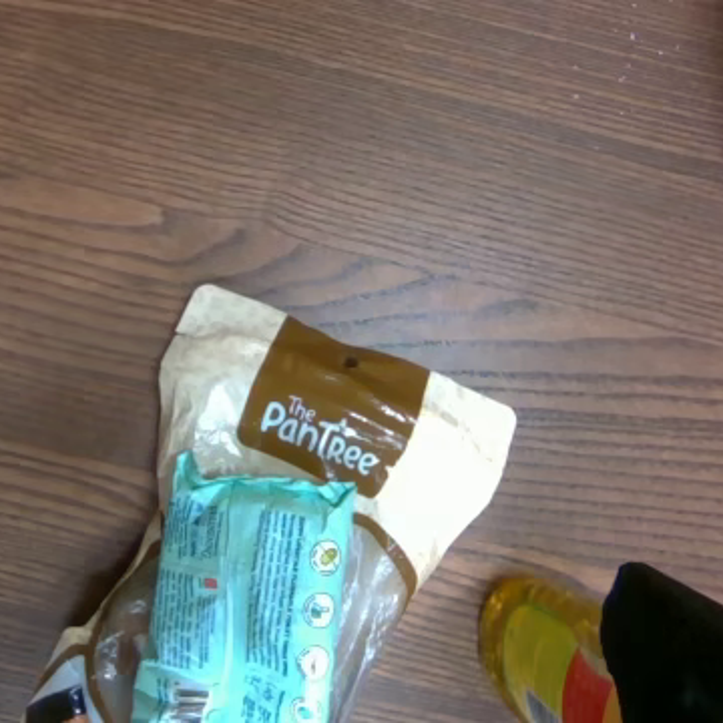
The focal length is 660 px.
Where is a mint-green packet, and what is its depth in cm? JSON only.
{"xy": [239, 655], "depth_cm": 24.5}
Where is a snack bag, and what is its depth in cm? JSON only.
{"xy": [292, 404], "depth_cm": 27.1}
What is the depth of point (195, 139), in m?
0.31
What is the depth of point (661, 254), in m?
0.32
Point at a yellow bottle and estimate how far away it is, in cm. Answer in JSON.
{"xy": [539, 625], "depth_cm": 26.3}
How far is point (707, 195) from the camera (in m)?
0.33
